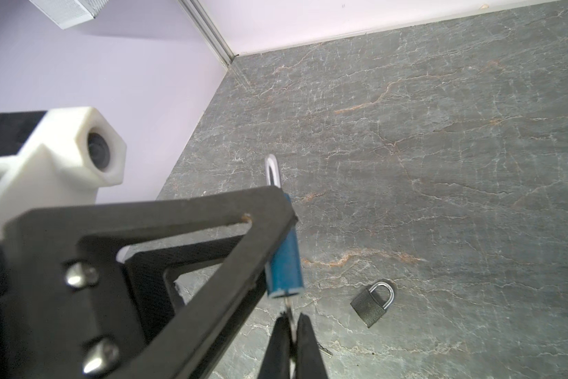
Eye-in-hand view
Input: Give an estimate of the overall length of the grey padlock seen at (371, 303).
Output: roughly 5.7 cm
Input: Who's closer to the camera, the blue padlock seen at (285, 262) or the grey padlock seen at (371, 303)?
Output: the blue padlock
